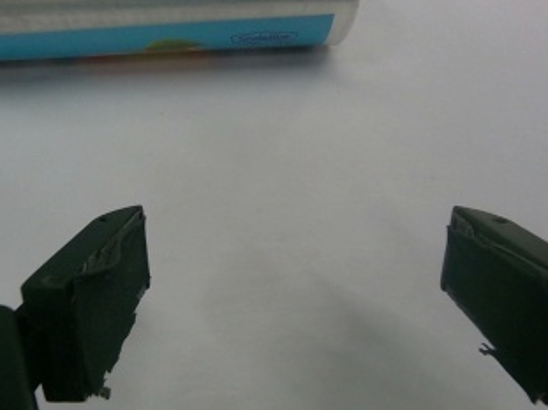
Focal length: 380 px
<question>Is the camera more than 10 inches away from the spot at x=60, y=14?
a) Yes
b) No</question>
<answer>b</answer>
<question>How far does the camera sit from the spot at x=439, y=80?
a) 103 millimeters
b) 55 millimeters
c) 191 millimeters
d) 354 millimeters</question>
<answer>c</answer>
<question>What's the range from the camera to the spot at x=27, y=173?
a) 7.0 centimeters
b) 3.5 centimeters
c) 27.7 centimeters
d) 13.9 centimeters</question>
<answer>d</answer>
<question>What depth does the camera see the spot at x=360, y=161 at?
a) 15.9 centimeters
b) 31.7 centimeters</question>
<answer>a</answer>
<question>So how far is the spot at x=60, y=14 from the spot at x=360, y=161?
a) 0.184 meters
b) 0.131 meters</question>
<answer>b</answer>
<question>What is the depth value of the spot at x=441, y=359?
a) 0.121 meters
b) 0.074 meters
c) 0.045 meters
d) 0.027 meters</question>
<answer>a</answer>
